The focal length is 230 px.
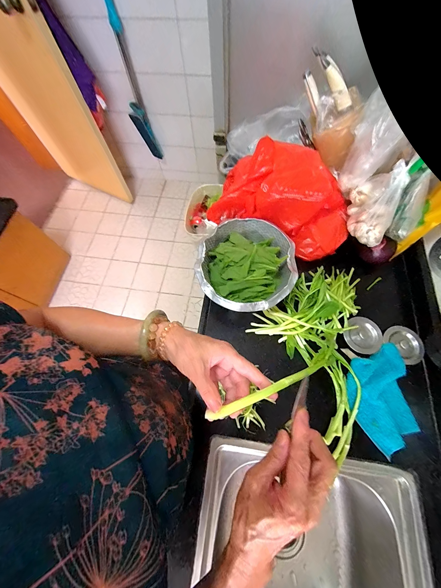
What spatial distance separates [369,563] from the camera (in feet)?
1.732

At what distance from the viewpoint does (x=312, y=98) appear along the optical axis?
0.507 metres

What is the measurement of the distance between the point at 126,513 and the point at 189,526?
35.3 cm

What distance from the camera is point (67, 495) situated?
0.538 ft

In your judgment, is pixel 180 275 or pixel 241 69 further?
pixel 180 275

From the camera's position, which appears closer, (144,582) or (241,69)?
(144,582)

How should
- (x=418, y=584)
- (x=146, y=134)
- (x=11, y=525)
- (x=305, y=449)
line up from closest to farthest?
(x=11, y=525)
(x=305, y=449)
(x=418, y=584)
(x=146, y=134)

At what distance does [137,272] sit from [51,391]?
1484mm

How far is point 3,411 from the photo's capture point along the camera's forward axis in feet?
0.511

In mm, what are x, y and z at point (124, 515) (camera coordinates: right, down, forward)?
(-77, 178, 182)

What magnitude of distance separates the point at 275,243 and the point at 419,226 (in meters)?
0.318

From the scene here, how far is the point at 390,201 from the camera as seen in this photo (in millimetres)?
476

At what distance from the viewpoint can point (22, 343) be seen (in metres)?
0.192

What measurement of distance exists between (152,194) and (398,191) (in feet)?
5.675

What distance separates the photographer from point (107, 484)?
187mm

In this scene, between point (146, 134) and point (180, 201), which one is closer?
point (146, 134)

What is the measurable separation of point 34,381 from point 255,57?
92.4 centimetres

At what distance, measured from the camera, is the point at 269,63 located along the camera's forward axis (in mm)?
668

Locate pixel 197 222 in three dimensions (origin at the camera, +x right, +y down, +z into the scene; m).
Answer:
(-0.088, -0.274, 0.863)

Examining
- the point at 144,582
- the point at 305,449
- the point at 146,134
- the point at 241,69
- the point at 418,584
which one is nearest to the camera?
the point at 144,582

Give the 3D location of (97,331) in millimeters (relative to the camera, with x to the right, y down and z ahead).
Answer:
(-185, 56, 339)

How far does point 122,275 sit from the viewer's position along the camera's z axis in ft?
5.243

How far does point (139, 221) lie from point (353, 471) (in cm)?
183.0
